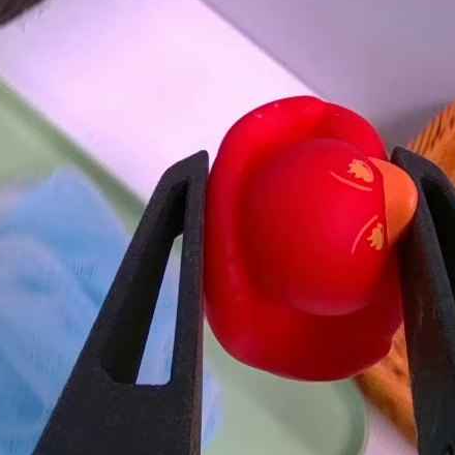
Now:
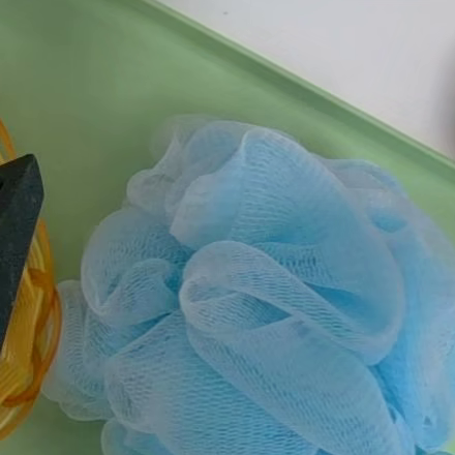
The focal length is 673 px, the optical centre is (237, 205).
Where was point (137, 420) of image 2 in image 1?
out of view
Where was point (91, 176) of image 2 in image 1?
out of view
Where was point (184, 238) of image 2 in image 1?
out of view
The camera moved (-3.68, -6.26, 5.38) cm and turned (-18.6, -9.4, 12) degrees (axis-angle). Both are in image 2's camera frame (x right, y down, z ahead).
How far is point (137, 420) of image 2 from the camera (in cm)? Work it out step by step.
Match in image 1: out of view, so can't triangulate
Estimated depth ≈ 18.0 cm
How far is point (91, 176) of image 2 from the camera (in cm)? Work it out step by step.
Match in image 1: out of view, so can't triangulate
Estimated depth ≈ 28.8 cm
